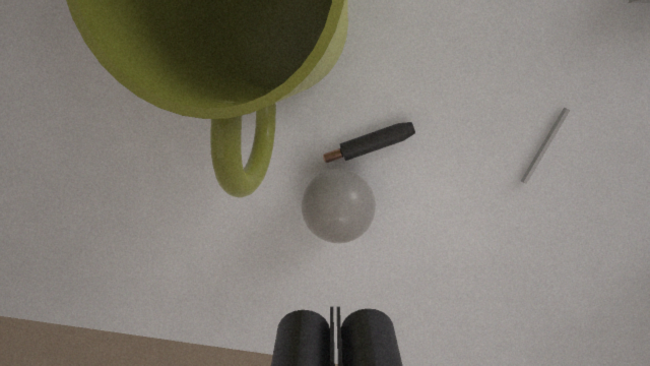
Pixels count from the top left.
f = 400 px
point-to-point distance the plug at (372, 141)–the ball at (338, 205)	43 mm.
the ball at (338, 205) vs point (390, 315) farther	Point (390, 315).
range to the plug at (372, 141)	213 mm.
nearer item, point (259, 170) vs point (435, 35)	Point (259, 170).
depth to the mug at (217, 62)	200 mm.
point (521, 305) camera depth	245 mm.
camera range to point (86, 79)	223 mm.
